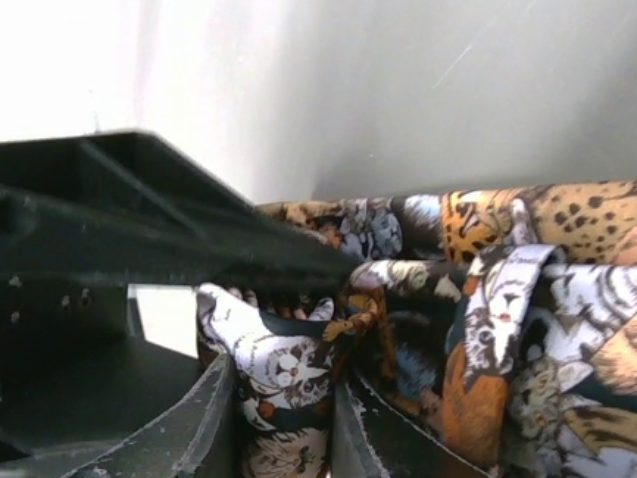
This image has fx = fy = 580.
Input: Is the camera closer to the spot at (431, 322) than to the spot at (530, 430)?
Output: No
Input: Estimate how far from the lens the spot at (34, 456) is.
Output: 0.13 m
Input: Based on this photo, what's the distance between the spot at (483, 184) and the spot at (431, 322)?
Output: 0.03 m
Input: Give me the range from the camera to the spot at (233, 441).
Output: 0.11 m
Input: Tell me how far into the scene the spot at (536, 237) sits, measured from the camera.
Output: 0.09 m
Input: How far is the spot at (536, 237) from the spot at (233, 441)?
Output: 0.07 m
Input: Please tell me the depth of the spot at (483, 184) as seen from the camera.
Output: 0.11 m
